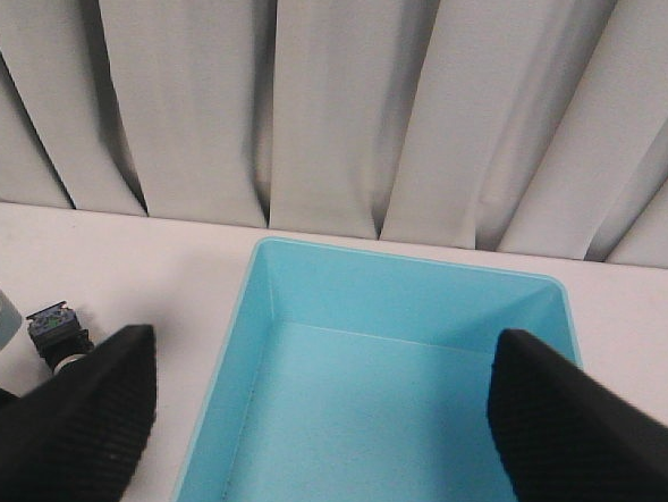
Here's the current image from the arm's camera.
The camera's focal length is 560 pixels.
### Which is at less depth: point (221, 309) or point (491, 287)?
point (491, 287)

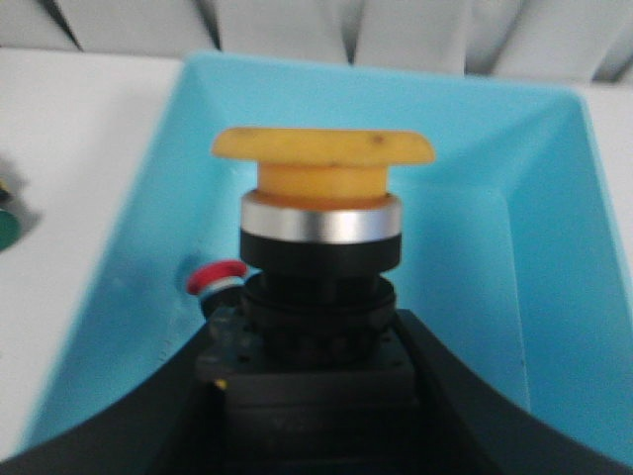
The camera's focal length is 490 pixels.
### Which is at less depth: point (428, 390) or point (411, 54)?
point (428, 390)

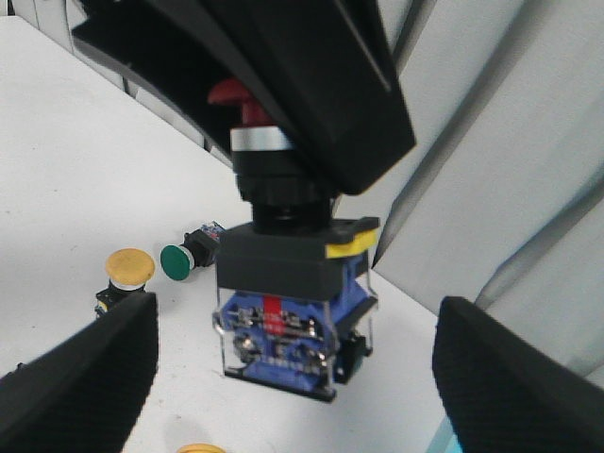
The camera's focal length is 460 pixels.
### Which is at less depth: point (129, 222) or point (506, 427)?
point (506, 427)

